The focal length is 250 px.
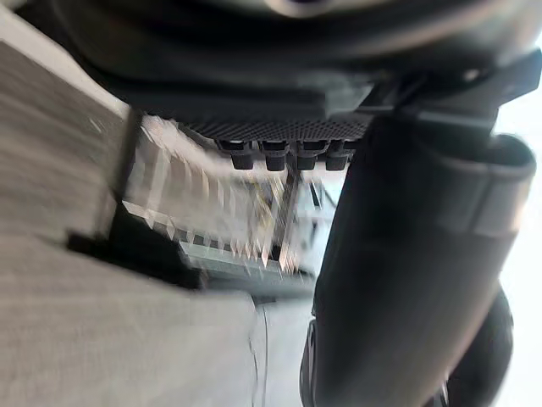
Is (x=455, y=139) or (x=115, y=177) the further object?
(x=115, y=177)

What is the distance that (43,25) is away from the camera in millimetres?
203

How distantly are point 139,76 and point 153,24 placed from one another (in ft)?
0.041

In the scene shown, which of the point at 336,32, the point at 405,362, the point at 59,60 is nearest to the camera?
the point at 336,32

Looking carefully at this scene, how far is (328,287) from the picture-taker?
66mm

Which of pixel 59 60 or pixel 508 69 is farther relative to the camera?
pixel 59 60

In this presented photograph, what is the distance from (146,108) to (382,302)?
2.88 inches

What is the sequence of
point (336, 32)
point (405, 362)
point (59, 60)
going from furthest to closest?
point (59, 60)
point (405, 362)
point (336, 32)

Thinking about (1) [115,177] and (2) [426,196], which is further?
(1) [115,177]

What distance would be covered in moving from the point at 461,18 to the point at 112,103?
301 millimetres

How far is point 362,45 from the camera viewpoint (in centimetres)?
4.1

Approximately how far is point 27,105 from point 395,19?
31.0cm

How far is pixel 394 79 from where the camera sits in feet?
0.147

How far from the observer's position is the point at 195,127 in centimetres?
7.4

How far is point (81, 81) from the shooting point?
24.2cm

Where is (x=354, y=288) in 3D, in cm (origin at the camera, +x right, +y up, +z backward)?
(1.7, -1.7, -6.1)

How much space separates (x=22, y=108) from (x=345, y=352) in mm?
315

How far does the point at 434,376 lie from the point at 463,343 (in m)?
0.012

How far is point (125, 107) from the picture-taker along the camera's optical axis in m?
0.241

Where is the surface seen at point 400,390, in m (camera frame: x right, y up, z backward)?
(0.031, -0.046, -0.066)

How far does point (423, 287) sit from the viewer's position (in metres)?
0.054

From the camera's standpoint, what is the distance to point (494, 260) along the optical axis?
1.89 inches

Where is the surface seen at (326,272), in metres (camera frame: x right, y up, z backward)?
(0.012, -0.015, -0.067)
